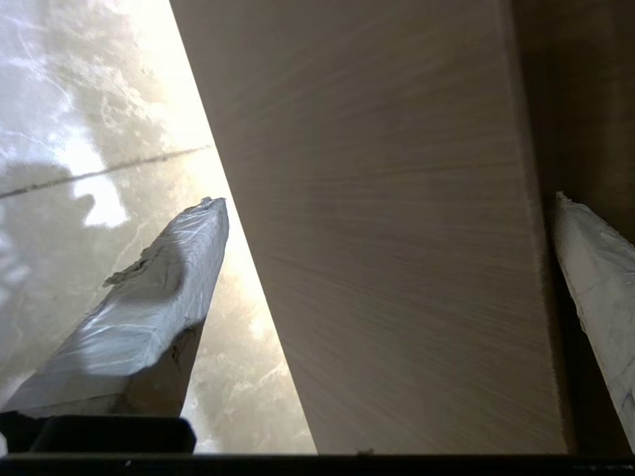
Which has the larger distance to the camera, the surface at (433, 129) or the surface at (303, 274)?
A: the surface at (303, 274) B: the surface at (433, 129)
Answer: A
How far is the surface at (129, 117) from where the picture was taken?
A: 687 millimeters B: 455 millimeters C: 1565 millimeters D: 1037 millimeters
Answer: B
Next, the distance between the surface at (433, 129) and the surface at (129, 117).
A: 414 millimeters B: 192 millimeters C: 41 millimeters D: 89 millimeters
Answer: A
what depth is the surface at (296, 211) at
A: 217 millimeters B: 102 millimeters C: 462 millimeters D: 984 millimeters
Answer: A
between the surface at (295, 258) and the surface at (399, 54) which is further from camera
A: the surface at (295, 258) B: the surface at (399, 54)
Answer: A
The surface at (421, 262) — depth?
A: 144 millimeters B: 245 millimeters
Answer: A
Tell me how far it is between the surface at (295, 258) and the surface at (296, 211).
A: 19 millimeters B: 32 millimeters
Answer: B
